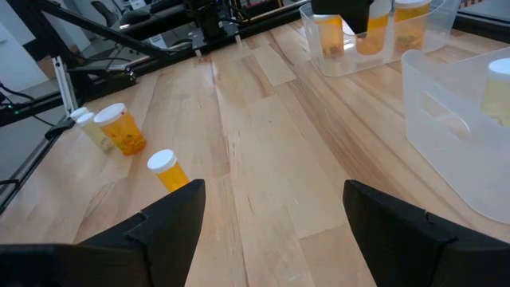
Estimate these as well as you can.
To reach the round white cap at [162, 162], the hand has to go left.
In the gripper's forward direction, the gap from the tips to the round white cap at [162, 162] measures 5 in.
